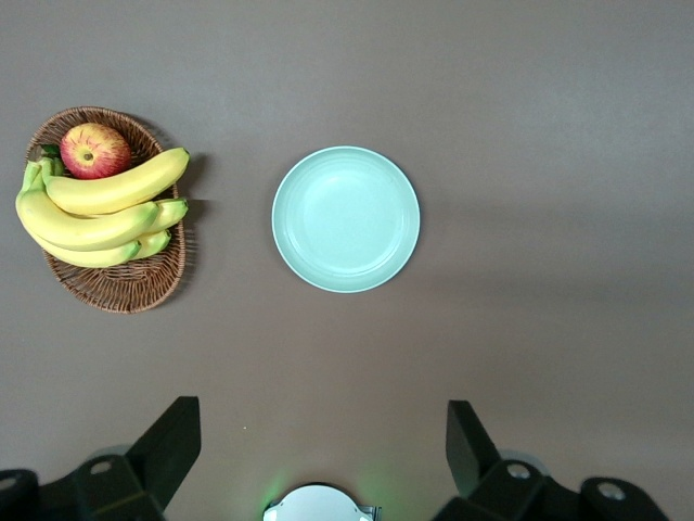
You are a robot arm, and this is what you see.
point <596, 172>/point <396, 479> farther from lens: Point <396, 479>
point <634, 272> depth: 23 inches
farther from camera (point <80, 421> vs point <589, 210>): Point <80, 421>
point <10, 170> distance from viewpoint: 23 inches
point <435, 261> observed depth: 24 inches
